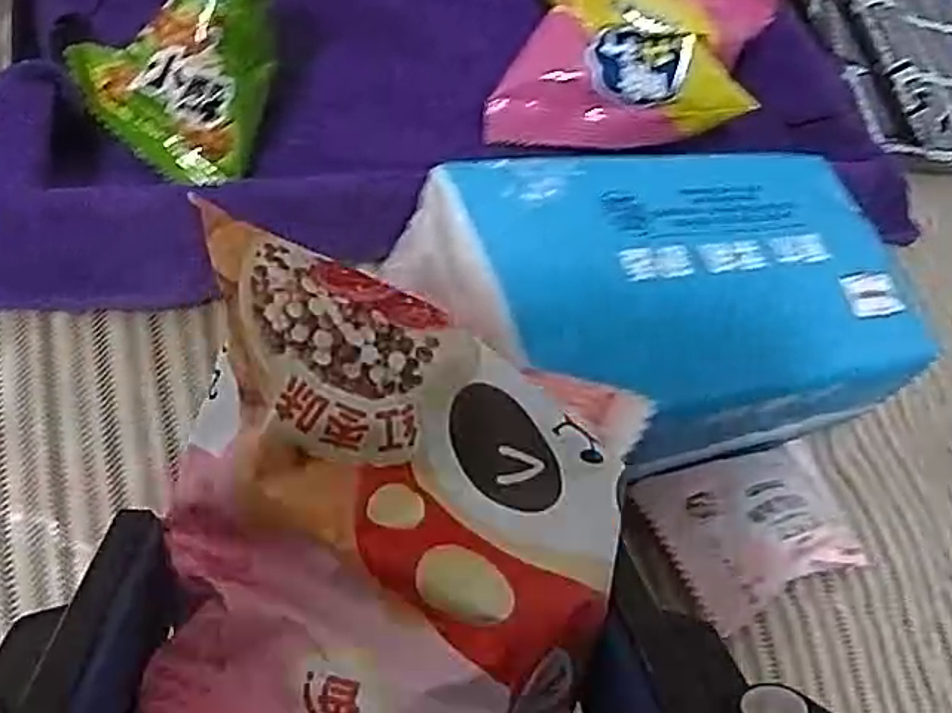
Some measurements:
- Sliding the green snack straight sideways out of the frame, which way is the longer trip, left or right?
- right
- Would the NumPy slice img[:, img.shape[1] // 2:] include the green snack?
- no
